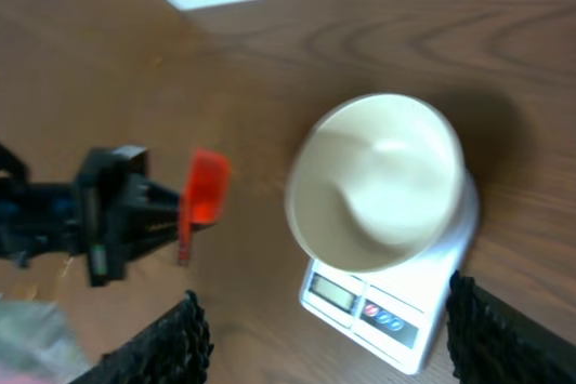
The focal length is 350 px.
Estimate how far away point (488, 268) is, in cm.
32.7
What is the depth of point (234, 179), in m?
0.584
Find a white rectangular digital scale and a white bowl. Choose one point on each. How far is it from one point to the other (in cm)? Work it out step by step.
White rectangular digital scale: at (381, 306), depth ≈ 35.6 cm
White bowl: at (375, 185), depth ≈ 38.1 cm
Offset in the image plane ≈ 12.4 cm
Depth offset = 38.1 − 35.6 = 2.5 cm
Straight-line distance = √(offset in the image plane² + depth offset²) = √(12.4² + 2.5²) = 12.6 cm
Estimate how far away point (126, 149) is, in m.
0.313
